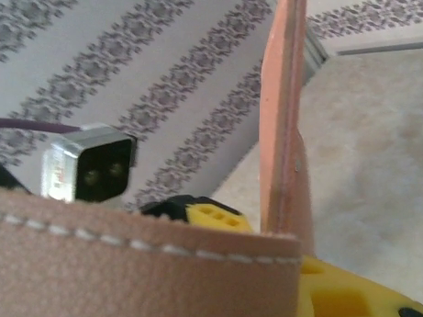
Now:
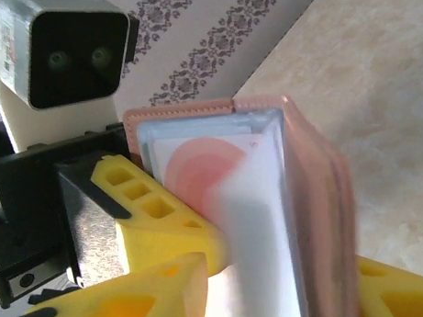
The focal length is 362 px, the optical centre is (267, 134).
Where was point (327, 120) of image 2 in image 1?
[317, 195]
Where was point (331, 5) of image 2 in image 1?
[321, 89]
